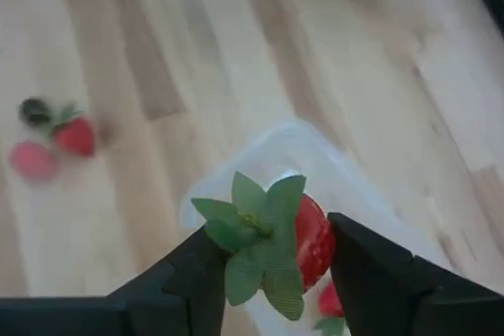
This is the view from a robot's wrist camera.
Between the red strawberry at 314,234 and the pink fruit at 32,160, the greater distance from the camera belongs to the pink fruit.
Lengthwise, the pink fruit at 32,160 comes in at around 45 mm.
